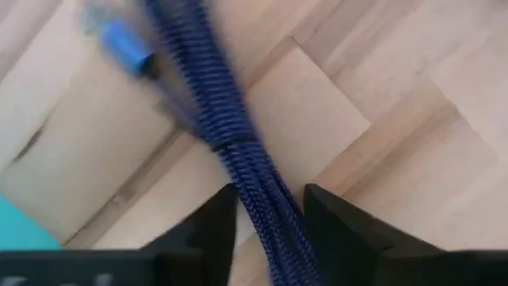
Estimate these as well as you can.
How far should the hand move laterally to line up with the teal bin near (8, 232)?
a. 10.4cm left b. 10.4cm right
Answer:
a. 10.4cm left
